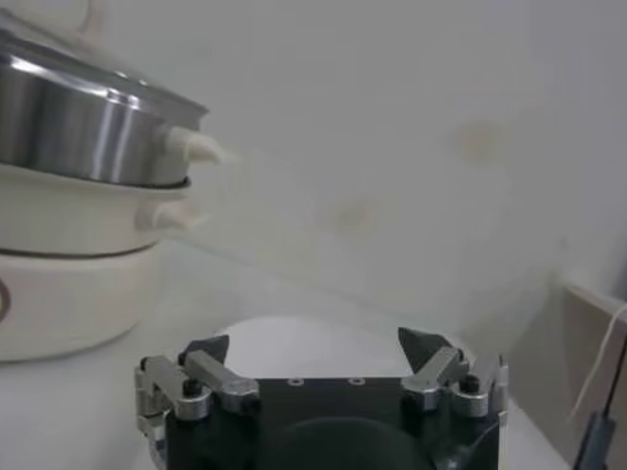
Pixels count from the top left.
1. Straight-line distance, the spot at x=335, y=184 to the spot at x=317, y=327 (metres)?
0.270
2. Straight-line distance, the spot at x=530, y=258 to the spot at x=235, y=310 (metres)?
0.518
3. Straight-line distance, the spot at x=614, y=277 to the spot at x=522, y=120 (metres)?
0.325
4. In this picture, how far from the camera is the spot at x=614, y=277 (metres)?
0.748
